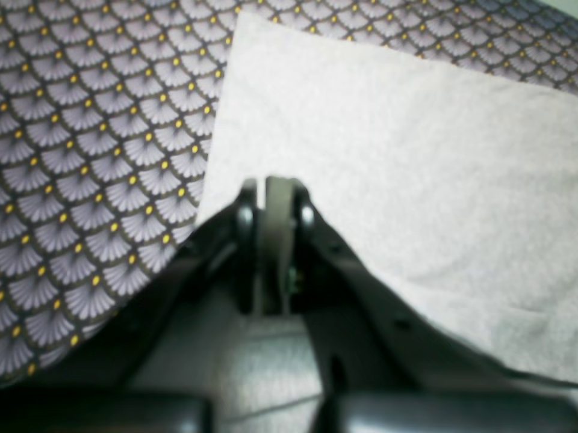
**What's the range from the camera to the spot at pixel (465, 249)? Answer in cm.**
28.4 cm

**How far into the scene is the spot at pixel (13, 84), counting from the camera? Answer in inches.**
10.1 in

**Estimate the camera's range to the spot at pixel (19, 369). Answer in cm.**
19.6 cm

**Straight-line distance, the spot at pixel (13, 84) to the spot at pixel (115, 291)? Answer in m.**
0.199 m

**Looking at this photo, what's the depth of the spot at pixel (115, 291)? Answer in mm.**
222 mm

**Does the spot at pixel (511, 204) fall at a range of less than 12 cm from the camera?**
no

